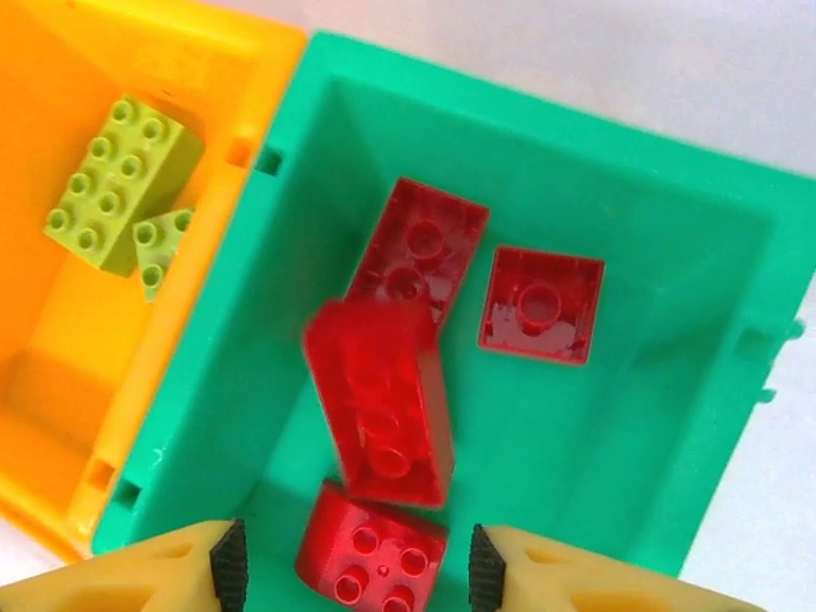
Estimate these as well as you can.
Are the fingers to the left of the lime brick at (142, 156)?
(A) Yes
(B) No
(B)
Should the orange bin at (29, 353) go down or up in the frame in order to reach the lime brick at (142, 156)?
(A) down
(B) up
(B)
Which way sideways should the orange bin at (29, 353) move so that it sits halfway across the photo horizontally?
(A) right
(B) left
(A)
